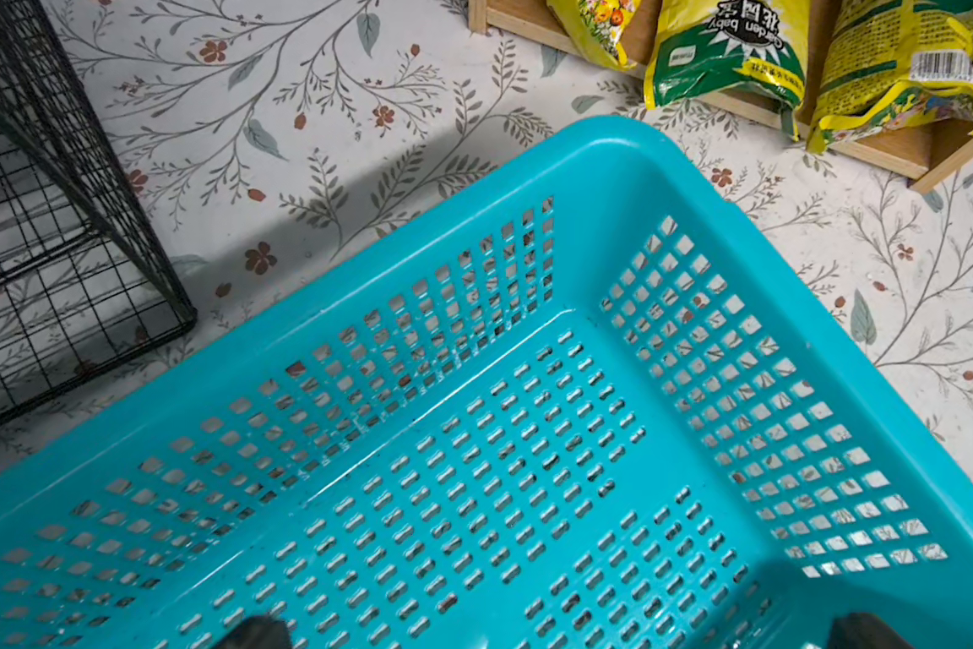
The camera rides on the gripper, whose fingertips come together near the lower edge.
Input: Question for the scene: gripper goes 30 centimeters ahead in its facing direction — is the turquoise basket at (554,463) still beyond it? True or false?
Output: false
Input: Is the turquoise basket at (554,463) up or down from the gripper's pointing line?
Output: down
